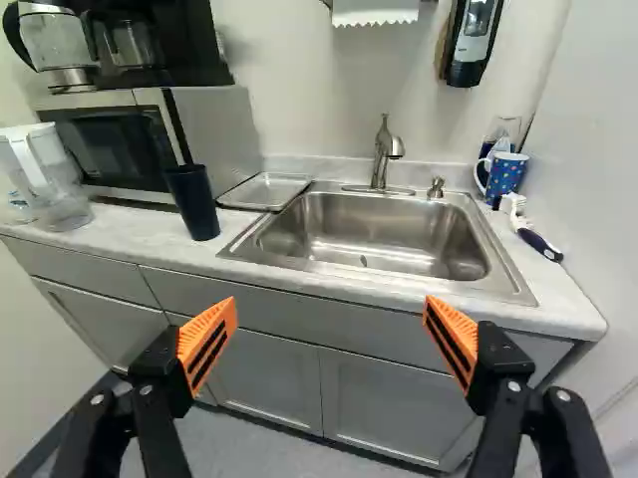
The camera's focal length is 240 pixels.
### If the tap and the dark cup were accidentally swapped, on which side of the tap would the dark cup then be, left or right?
right

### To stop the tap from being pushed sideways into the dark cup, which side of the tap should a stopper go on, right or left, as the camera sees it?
left

